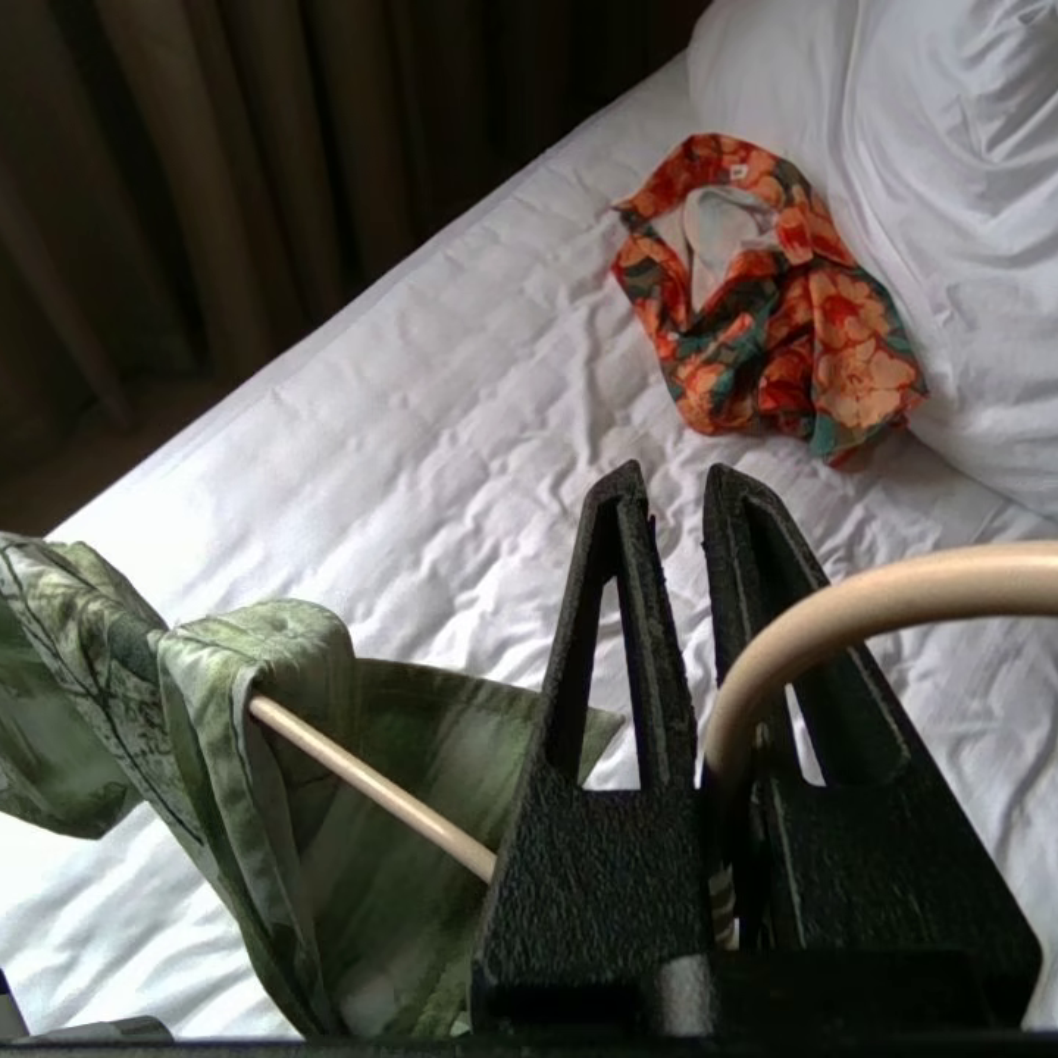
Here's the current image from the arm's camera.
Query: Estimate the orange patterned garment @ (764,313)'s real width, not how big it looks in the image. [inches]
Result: 8.8 inches
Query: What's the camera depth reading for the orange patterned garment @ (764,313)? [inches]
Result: 36.5 inches
